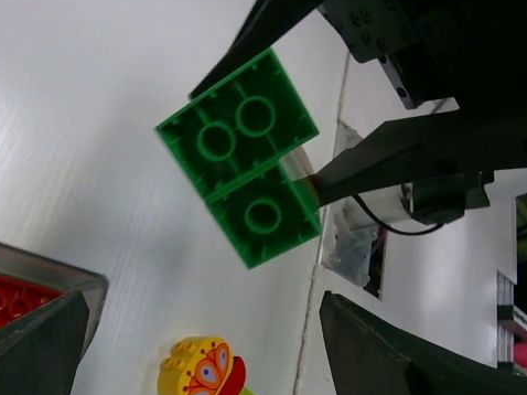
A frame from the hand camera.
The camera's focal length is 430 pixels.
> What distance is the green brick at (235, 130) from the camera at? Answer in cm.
15 cm.
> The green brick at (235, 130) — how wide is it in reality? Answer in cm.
3 cm.
